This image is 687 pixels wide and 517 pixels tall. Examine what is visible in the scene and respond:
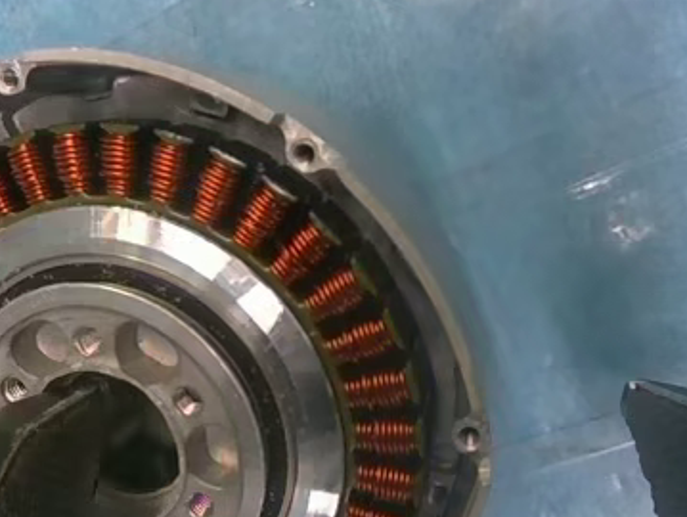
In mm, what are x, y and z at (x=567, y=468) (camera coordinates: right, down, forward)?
(35, 33, 118)

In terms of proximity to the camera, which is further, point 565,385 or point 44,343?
point 565,385

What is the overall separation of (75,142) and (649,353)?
0.278ft

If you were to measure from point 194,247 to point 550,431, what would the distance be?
63 millimetres

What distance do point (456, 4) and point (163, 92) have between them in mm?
42

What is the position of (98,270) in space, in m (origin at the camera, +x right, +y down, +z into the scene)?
(-0.030, 0.002, 0.091)

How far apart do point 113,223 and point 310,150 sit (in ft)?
0.084

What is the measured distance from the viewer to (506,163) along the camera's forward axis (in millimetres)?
110

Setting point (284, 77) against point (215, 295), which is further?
point (284, 77)

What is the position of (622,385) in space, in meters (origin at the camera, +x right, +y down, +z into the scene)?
(0.041, 0.019, 0.114)

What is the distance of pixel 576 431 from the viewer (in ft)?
0.382

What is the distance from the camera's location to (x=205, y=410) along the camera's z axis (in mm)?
93

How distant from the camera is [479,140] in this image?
110 mm

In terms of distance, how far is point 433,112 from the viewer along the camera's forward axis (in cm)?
11.1

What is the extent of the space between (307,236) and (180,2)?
0.046 meters

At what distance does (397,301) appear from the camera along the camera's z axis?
0.313ft

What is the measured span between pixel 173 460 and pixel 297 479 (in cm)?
1.7

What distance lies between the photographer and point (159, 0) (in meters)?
0.114

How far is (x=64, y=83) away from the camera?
3.90 inches

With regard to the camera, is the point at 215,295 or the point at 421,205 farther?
the point at 421,205

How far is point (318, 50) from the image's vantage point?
0.112 meters
